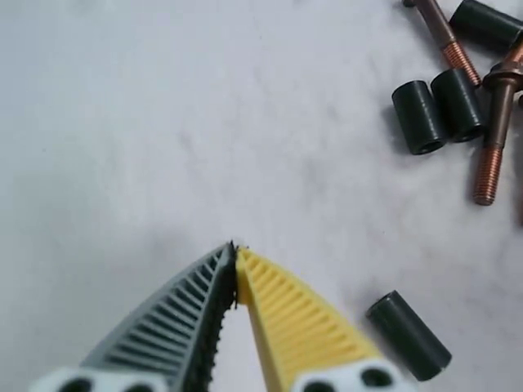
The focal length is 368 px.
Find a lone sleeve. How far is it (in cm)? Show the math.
Position in the image: (406, 335)
Opposite edges: (394, 349), (424, 323)
Size in the image = sqrt((424 - 394)^2 + (349 - 323)^2) = 40 px
Actual size ≈ 1.7 cm
Distance = focal length * actual size / size in the image = 368 * 1.7 / 40 = 15.6 cm
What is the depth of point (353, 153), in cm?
19.5
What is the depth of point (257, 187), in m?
0.196
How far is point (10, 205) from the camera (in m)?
0.211
